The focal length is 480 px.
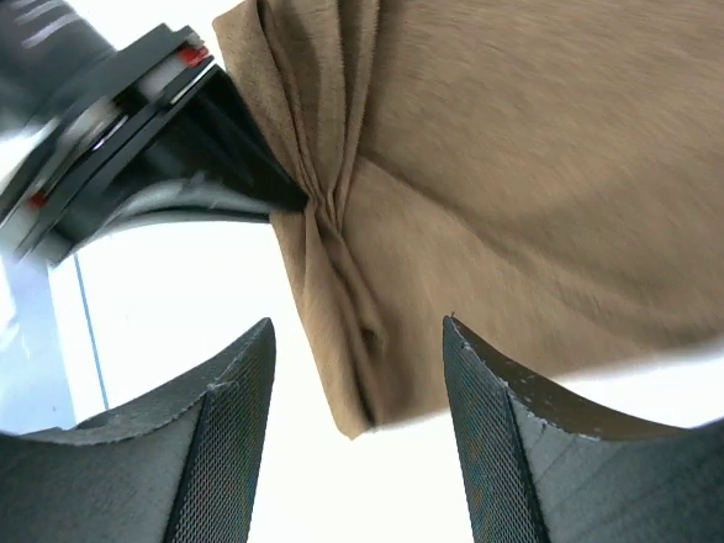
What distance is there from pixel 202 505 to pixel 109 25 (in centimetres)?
41.7

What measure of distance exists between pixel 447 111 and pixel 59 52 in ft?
0.506

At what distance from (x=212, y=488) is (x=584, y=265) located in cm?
16.0

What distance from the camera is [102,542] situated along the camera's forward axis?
2.35 inches

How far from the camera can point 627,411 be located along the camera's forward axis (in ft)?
0.618

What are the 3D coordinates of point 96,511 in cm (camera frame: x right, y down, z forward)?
(-3.0, 2.7, 5.6)

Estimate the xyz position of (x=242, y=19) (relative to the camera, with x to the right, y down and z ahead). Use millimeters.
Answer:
(-67, -142, 272)

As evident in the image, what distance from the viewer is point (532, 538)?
7.4 cm

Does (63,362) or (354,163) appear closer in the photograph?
(354,163)

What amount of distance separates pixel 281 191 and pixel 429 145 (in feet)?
0.248

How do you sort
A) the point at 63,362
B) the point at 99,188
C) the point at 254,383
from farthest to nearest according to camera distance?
the point at 63,362 > the point at 99,188 > the point at 254,383

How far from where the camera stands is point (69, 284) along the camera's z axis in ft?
1.427

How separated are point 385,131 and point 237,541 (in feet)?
0.626

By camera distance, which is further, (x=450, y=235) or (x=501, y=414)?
(x=450, y=235)

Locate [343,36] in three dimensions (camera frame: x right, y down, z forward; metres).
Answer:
(-0.010, -0.119, 0.245)

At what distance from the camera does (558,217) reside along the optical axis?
199 mm

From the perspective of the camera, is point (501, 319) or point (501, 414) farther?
point (501, 319)

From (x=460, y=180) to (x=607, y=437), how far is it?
0.173m

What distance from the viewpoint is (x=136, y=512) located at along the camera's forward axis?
6.3cm

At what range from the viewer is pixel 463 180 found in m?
0.223

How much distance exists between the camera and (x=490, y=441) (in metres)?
0.097

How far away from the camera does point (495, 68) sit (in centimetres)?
20.9

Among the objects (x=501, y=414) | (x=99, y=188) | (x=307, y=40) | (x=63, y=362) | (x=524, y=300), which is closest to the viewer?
(x=501, y=414)
